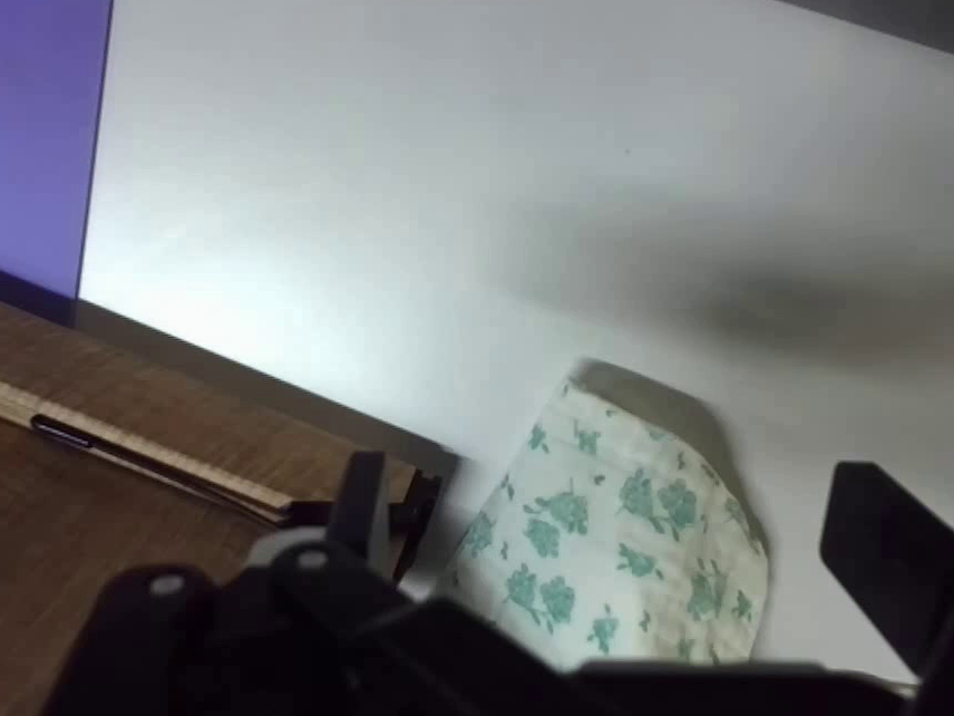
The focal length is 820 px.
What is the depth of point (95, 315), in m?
0.296
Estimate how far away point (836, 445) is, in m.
0.289
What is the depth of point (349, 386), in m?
0.295
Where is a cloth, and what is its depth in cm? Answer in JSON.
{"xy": [610, 565], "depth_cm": 25.3}
